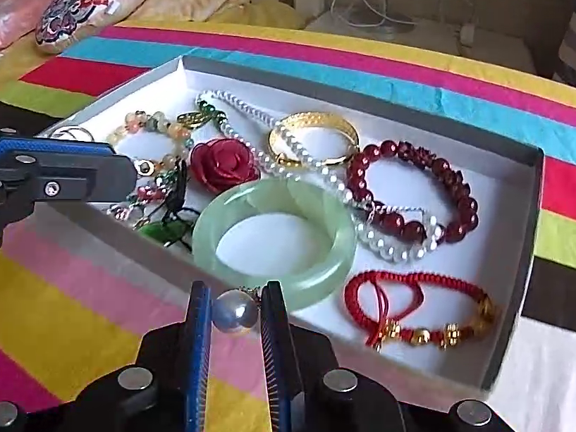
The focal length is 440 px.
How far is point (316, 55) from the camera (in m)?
0.410
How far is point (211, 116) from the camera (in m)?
0.319
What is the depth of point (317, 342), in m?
0.092
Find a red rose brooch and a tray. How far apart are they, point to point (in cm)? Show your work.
Red rose brooch: pixel (221, 165), depth ≈ 24.2 cm
Tray: pixel (503, 171), depth ≈ 23.0 cm
Offset in the image plane ≈ 17.3 cm
Depth offset = 24.2 − 23.0 = 1.2 cm
Distance = √(offset in the image plane² + depth offset²) = √(17.3² + 1.2²) = 17.3 cm
